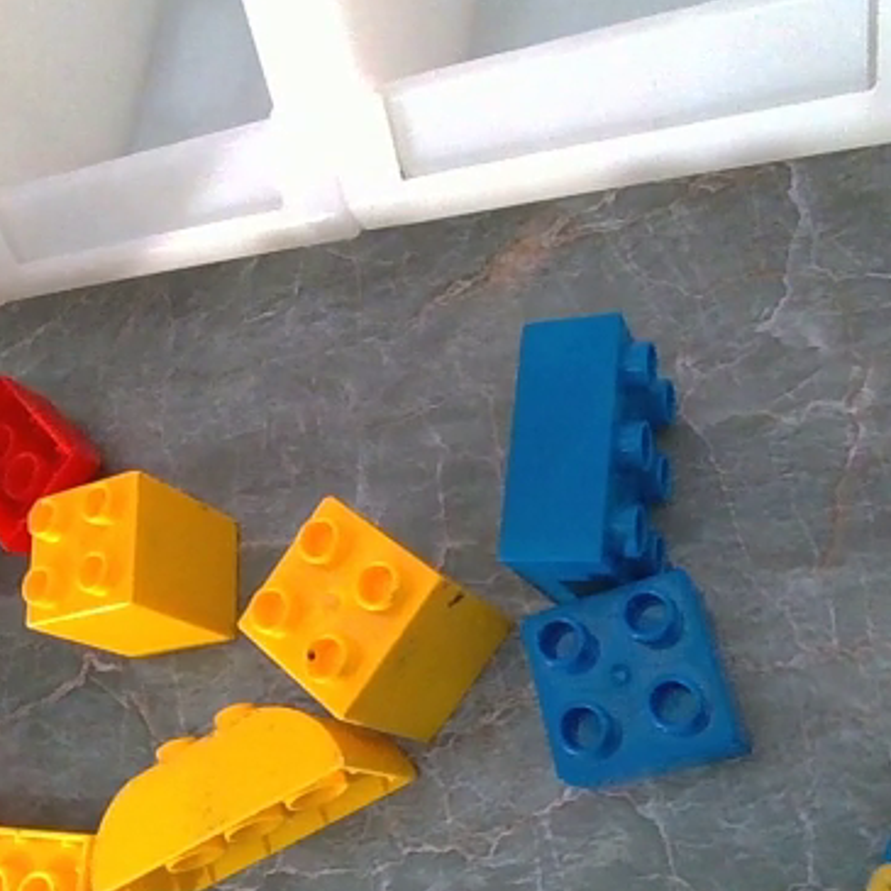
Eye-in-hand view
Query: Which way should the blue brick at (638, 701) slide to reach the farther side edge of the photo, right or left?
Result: Left.
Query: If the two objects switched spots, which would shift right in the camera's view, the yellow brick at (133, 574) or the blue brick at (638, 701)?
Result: The yellow brick.
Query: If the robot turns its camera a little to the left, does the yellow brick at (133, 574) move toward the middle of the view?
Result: Yes.
